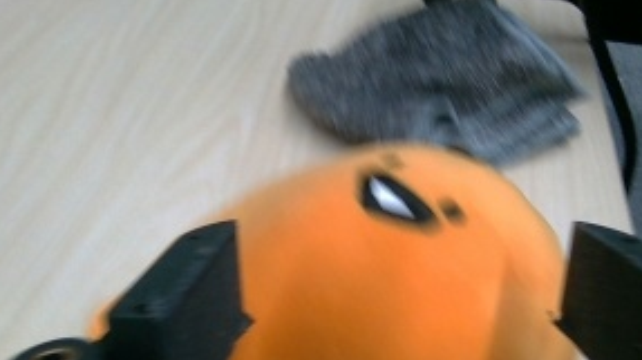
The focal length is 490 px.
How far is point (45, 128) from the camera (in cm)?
29.8
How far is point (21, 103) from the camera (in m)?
0.31
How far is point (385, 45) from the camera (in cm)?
28.5
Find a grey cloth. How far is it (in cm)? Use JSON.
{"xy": [448, 79], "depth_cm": 27.9}
